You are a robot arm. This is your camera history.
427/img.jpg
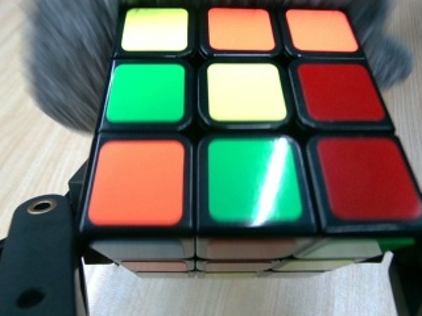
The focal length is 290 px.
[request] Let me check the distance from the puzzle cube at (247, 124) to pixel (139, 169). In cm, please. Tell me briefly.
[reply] I'd say 2.8 cm.
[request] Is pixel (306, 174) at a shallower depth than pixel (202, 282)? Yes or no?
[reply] yes
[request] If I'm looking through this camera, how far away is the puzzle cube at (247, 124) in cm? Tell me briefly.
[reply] The puzzle cube at (247, 124) sits about 6.9 cm away.
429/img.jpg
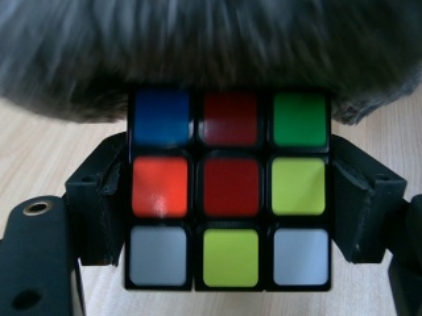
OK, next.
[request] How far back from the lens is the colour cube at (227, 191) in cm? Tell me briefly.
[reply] Maybe 8.3 cm.
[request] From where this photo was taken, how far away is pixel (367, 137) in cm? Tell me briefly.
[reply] Its depth is about 20.6 cm.
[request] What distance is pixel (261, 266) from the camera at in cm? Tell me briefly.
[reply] That's 8.1 cm.
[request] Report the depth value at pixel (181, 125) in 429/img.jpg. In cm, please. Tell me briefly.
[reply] I'd estimate 8.4 cm.
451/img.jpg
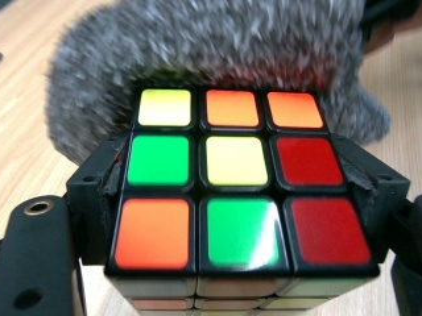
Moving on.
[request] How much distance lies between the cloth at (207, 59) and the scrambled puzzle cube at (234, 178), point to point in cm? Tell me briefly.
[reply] I'd say 4.8 cm.
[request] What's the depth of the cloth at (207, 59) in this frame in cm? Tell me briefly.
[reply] The depth is 10.1 cm.
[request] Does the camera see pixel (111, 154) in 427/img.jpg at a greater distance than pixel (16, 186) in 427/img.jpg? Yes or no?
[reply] no
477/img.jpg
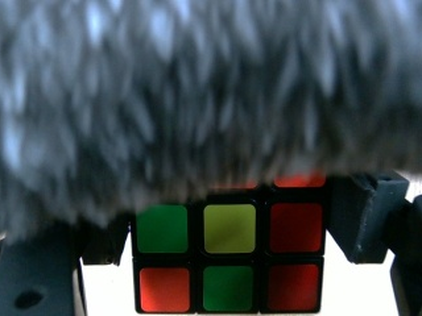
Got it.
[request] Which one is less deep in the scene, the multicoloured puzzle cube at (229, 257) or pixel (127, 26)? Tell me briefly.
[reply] That would be pixel (127, 26).
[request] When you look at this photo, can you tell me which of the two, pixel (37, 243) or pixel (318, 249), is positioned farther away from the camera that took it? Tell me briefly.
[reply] Probably pixel (318, 249).
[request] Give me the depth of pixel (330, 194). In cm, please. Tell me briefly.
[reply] It's roughly 8.5 cm from the lens.
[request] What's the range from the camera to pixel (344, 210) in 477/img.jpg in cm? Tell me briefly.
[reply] That's 8.1 cm.
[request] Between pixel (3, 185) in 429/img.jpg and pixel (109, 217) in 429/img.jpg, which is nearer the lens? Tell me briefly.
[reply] Pixel (109, 217) in 429/img.jpg, by the look of it.
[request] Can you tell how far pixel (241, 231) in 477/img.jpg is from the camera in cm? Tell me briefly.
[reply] About 8.5 cm from the camera.
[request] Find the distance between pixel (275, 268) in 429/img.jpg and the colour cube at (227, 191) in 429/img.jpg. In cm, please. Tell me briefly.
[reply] Roughly 2.5 cm.
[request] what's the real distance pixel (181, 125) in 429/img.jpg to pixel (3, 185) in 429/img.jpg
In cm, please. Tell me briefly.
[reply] approx 22.9 cm
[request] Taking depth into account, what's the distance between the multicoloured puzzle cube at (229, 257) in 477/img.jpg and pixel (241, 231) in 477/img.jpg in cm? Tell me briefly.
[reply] ~0.9 cm
